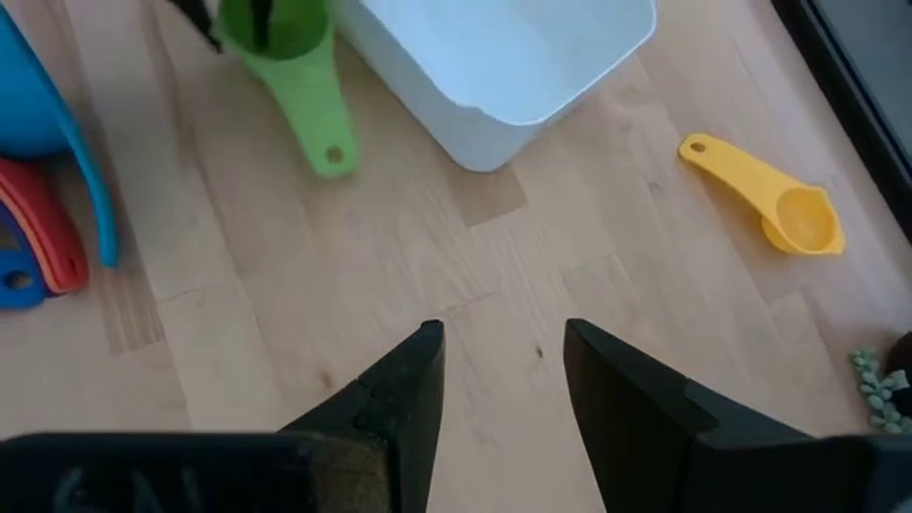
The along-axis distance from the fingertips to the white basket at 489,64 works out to 26.3 cm.
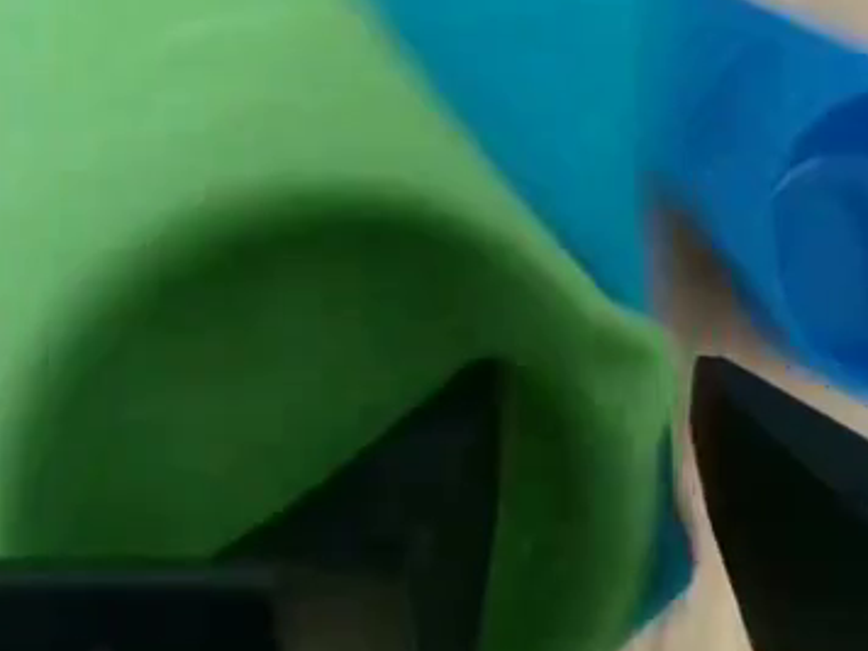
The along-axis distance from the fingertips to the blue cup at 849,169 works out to 6.4 cm.
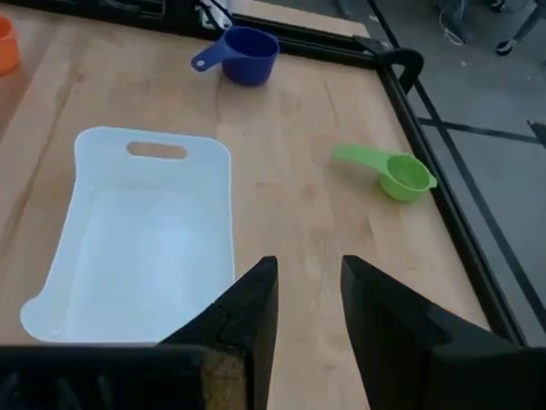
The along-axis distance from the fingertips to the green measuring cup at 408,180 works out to 37.7 cm.
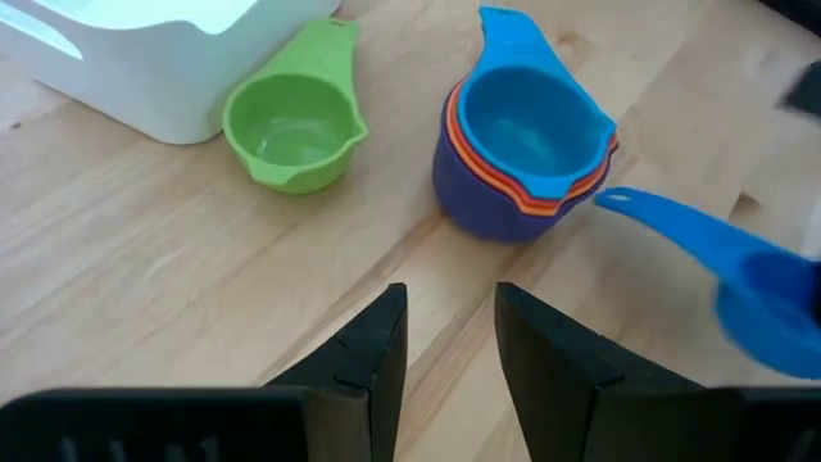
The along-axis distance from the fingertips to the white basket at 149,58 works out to 9.7 cm.
